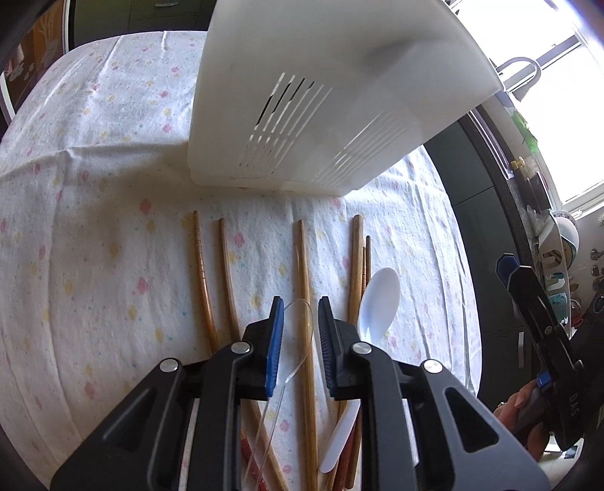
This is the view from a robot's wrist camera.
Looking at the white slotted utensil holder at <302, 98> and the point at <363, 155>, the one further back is the point at <363, 155>.
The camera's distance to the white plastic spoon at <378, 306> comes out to sixteen centimetres.
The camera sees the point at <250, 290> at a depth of fourteen centimetres.
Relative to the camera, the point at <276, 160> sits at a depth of thirteen centimetres.
